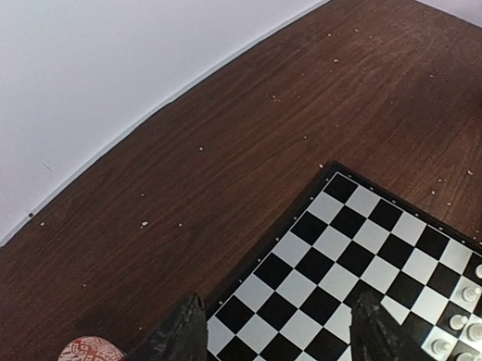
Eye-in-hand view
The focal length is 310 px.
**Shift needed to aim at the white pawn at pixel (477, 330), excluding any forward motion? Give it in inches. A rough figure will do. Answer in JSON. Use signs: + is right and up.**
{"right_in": 8, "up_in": -7}

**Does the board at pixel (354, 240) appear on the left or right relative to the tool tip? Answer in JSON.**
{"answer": "right"}

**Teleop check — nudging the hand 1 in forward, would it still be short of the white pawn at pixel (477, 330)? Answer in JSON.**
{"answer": true}

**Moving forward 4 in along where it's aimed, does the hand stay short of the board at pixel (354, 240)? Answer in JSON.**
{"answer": true}

